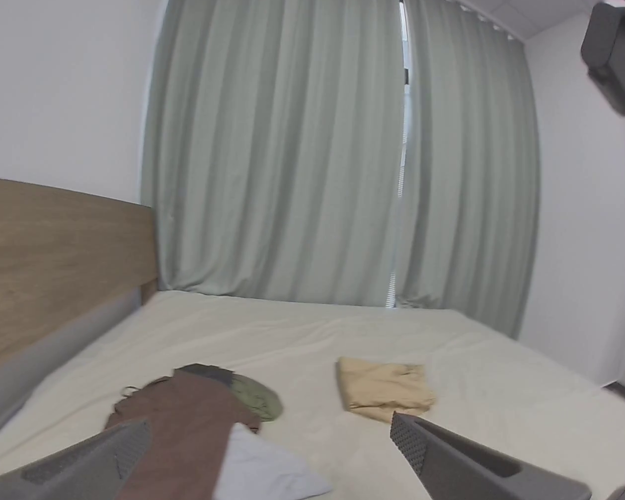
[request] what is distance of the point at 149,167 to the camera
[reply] 1.215 m
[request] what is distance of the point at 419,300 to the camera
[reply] 1.703 m
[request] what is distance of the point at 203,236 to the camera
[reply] 1.377 m
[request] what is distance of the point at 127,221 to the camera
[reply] 0.959 m
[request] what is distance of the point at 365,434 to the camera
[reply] 0.457 m
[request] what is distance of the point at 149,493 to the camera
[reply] 0.194 m
